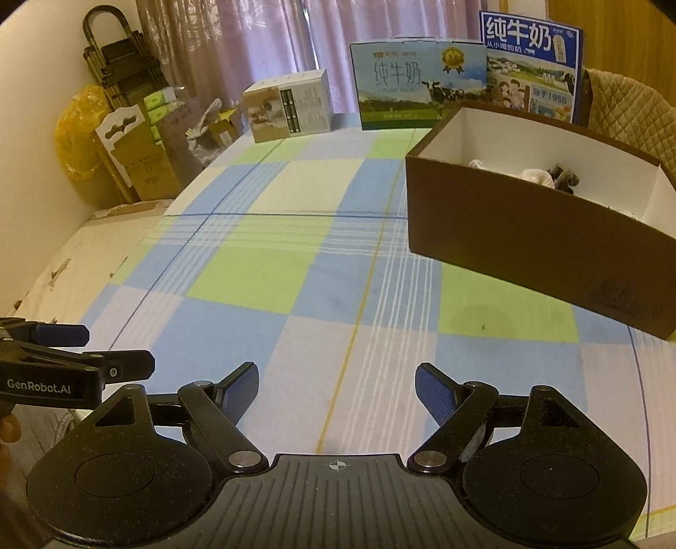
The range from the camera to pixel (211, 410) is 76 millimetres.
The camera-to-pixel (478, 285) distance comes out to 307 millimetres.
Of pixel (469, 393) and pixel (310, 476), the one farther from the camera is pixel (469, 393).
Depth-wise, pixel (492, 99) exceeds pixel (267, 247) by 145 millimetres.
